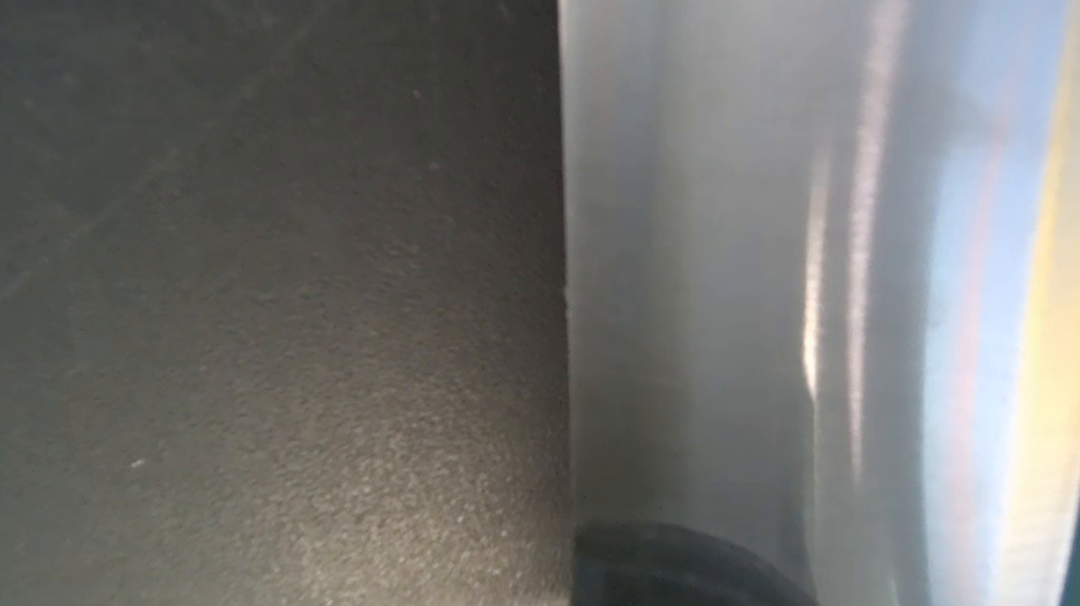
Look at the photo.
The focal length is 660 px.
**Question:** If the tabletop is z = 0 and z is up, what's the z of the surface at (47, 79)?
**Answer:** Approximately 0.000m.

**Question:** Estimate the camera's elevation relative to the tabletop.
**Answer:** Approximately 0.104m.

